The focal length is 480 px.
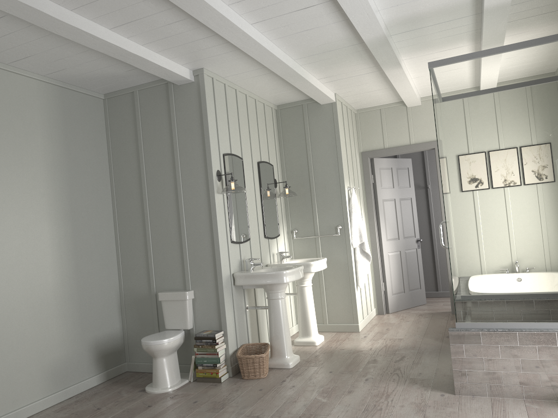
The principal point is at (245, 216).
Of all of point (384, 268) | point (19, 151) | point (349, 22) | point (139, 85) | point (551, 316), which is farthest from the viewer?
point (384, 268)

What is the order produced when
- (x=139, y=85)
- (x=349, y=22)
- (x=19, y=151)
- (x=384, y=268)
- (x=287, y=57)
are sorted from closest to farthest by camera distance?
(x=349, y=22), (x=19, y=151), (x=287, y=57), (x=139, y=85), (x=384, y=268)

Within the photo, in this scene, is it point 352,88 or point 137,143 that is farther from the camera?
point 352,88

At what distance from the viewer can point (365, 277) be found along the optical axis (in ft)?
20.2

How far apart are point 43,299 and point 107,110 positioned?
6.46 ft

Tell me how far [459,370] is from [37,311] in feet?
10.6

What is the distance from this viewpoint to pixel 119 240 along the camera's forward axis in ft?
15.7

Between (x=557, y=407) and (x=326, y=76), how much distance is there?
136 inches

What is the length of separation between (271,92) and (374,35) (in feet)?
5.90

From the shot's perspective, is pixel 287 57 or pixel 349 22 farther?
pixel 287 57

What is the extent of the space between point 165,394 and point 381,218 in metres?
3.82

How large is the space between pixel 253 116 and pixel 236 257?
1.66 metres

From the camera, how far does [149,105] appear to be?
15.2ft

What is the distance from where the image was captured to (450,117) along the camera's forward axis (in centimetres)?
339

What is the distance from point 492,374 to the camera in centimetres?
326

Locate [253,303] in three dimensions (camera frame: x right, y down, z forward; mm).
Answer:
(83, 873, 4835)

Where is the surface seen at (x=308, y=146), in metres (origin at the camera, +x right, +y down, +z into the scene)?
(0.76, -0.84, 5.76)

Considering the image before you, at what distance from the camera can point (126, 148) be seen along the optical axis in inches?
187

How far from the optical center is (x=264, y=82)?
494cm

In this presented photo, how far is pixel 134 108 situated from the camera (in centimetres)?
470

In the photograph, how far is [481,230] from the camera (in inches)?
131

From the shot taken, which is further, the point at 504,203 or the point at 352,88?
the point at 352,88

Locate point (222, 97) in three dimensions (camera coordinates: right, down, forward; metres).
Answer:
(-0.22, -1.16, 4.66)
